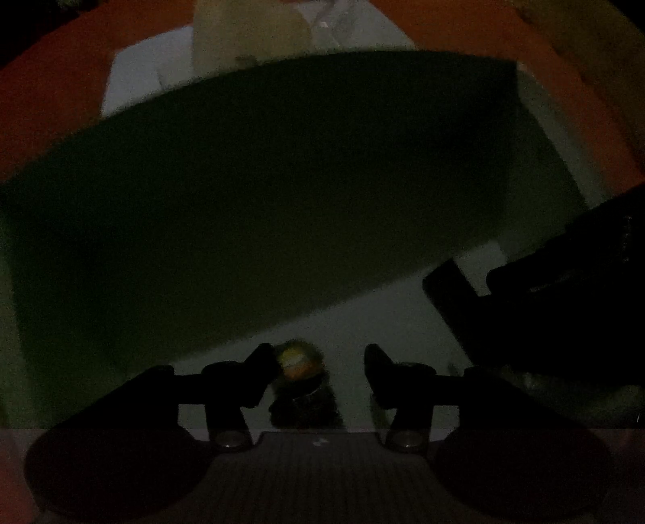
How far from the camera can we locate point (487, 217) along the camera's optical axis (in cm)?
22.4

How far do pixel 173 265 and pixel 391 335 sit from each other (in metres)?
0.160

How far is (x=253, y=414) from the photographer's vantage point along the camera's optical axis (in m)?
0.180

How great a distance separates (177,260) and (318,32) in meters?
0.279

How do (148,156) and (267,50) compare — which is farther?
(267,50)

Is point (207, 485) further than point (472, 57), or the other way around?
point (472, 57)

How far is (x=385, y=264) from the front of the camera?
211 mm

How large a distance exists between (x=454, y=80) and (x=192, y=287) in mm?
223

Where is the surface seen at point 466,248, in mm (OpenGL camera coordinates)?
(113, 24, -219)

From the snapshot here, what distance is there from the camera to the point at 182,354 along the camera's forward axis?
0.184 meters

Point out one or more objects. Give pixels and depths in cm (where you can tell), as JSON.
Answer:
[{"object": "white box", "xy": [281, 201], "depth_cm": 21.0}, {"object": "small hooded penguin figurine", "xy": [298, 363]}, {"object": "white sheet", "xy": [132, 68], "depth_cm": 22.2}, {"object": "orange tabletop", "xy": [53, 100]}]

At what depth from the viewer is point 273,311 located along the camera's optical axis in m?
0.197

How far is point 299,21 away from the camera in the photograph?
0.548 feet

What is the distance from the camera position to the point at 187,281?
0.630ft

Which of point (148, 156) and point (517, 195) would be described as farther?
point (517, 195)

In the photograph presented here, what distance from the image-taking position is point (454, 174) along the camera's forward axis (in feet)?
0.760

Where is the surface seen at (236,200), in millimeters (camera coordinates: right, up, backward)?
(-64, 57, -205)

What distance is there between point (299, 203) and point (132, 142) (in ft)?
0.411
